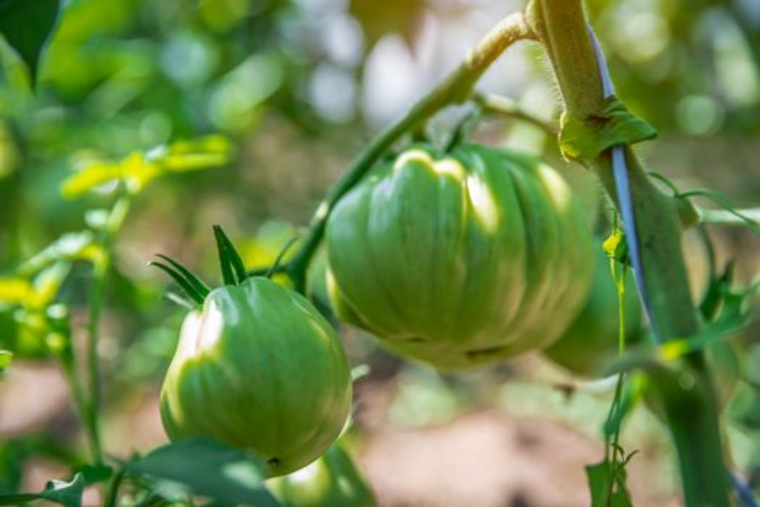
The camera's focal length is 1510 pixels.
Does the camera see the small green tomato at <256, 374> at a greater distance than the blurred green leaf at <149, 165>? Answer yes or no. No
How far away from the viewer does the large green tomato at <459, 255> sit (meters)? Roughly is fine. 0.55 m
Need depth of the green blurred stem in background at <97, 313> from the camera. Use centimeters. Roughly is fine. 64 cm
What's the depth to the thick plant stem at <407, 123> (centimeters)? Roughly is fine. 59 cm
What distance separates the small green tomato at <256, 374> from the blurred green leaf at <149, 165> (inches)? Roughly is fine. 7 in
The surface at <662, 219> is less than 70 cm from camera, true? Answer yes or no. Yes
